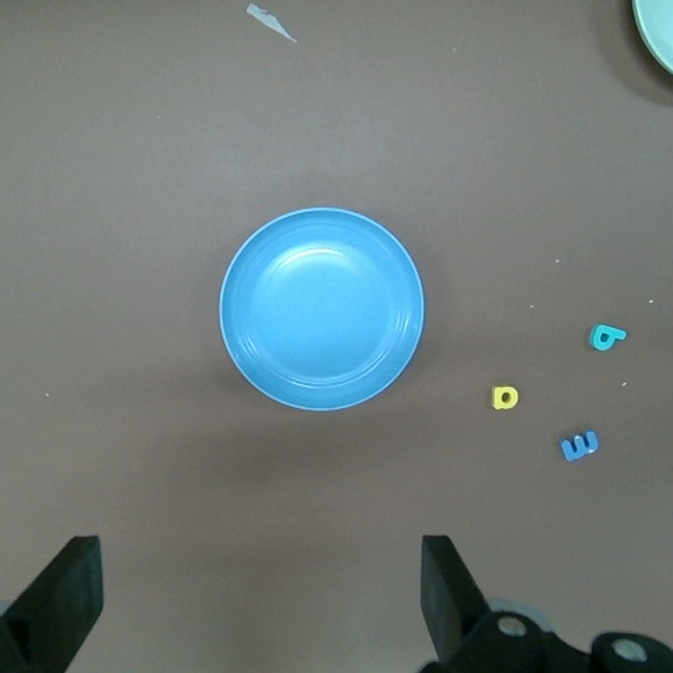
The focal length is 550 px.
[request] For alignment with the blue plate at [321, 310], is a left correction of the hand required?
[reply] No
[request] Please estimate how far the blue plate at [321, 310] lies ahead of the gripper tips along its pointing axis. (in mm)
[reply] Approximately 385 millimetres
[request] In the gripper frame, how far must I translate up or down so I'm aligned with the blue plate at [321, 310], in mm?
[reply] Up by 61 millimetres
